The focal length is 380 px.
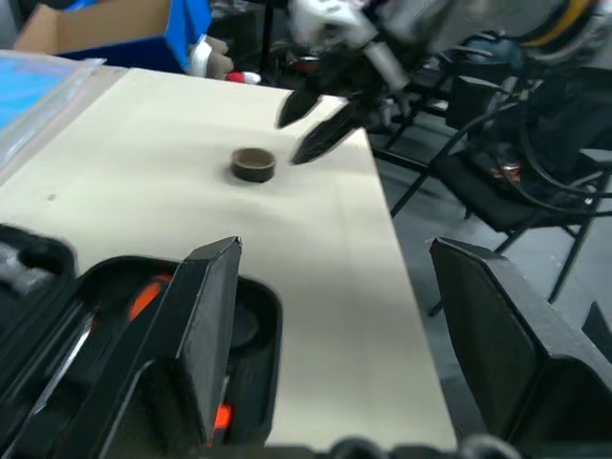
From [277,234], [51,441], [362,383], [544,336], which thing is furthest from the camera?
[277,234]

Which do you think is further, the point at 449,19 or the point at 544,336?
the point at 449,19

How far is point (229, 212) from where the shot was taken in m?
0.359

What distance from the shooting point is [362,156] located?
19.23 inches

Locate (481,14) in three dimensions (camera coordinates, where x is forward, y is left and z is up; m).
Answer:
(0.279, -0.131, 0.162)

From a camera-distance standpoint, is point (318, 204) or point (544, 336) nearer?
point (544, 336)

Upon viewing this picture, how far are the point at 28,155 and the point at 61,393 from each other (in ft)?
0.971

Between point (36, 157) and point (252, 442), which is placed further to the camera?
point (36, 157)

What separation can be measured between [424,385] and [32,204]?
352 mm

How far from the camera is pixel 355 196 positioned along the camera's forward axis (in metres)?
0.413

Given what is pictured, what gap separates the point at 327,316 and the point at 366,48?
0.206 meters

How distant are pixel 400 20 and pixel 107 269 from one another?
0.281m

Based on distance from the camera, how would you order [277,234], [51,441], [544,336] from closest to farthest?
1. [544,336]
2. [51,441]
3. [277,234]

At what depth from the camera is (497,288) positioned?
73mm

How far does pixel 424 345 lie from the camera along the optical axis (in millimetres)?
272

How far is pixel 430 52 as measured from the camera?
0.297 meters

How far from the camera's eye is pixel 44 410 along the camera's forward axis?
0.611 ft

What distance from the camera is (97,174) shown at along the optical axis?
0.376m

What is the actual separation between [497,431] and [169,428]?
6.0 cm

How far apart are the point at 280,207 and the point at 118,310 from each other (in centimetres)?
18.3

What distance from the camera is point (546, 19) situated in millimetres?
284

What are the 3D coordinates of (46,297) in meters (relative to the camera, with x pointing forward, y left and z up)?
(0.228, 0.159, -0.041)

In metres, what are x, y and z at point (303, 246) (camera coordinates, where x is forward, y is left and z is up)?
(0.338, 0.002, -0.013)
